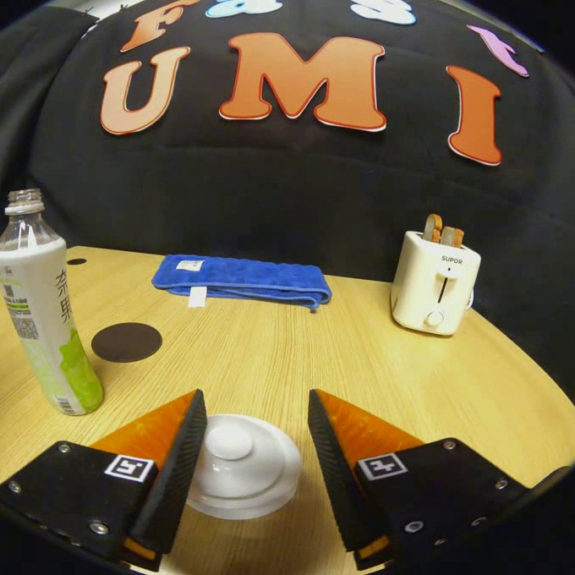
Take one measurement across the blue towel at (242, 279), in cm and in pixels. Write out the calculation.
Real span ≈ 37.3 cm
Edges: (158, 269), (330, 290)
Apparent span = √((330 - 158)² + (290 - 269)²) = 173 px
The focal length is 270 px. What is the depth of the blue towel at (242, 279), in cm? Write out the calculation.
Distance from the camera = focal length · real span / apparent span = 270 · 37.3 / 173 = 58.2 cm
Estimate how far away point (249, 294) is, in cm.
50.9
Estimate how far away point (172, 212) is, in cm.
66.6
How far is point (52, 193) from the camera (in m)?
0.727
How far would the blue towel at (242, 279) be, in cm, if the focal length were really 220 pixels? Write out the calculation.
Distance from the camera = focal length · real span / apparent span = 220 · 37.3 / 173 = 47.4 cm
